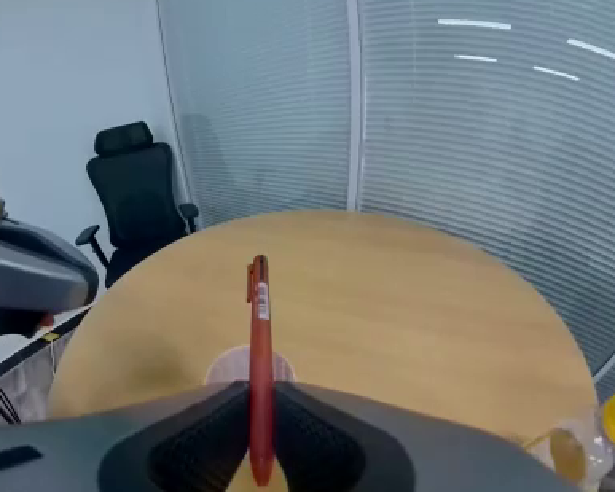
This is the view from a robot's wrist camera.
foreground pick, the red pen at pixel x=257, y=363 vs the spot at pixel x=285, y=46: the red pen at pixel x=257, y=363
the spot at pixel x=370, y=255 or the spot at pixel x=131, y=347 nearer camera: the spot at pixel x=131, y=347
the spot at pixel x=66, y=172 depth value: 923 millimetres
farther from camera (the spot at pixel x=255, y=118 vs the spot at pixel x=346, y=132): the spot at pixel x=255, y=118
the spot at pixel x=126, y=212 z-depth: 1186 millimetres
